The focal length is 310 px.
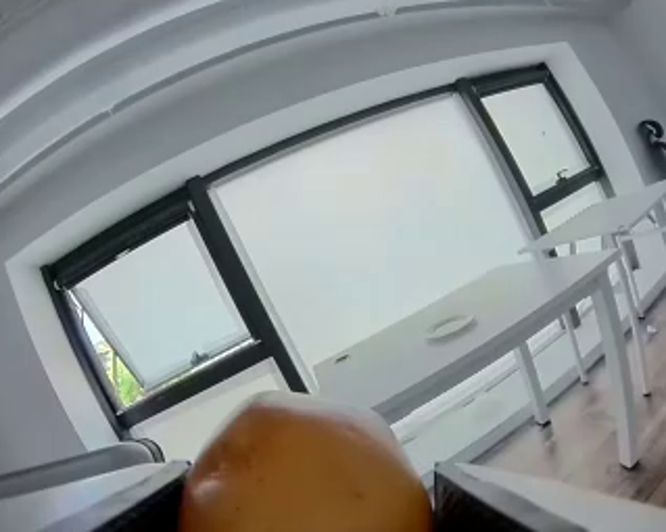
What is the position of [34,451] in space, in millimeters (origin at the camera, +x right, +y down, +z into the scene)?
(-1287, 771, 877)

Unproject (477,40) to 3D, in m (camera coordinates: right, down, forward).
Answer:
(0.805, -1.262, 1.527)

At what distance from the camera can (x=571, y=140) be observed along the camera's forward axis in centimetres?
197.8

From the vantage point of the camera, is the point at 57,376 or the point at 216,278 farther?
the point at 216,278

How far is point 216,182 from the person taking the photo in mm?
1480

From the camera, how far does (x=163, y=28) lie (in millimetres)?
876

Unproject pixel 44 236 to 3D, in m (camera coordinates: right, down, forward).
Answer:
(-1.214, -0.160, 1.046)

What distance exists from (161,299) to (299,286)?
2.401 ft

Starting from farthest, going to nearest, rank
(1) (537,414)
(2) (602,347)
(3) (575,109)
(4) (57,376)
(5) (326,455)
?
(3) (575,109) > (2) (602,347) > (1) (537,414) > (4) (57,376) > (5) (326,455)

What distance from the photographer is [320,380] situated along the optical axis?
3.045 ft

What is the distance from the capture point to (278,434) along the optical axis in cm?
7.5

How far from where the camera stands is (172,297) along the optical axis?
1515 mm

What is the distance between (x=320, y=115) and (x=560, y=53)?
1829mm

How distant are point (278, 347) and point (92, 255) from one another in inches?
40.44

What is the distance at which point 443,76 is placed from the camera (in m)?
1.631

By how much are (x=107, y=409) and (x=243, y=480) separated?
65.55 inches

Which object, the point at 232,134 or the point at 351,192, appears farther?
the point at 351,192

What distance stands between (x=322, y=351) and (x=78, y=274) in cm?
129.2

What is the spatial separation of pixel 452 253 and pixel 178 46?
61.96 inches

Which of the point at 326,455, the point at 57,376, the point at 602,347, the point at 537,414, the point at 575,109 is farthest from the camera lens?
the point at 575,109

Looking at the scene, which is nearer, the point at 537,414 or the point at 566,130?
the point at 537,414

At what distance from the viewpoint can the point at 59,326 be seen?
117.2 cm

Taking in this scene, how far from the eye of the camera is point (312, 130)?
5.186 ft
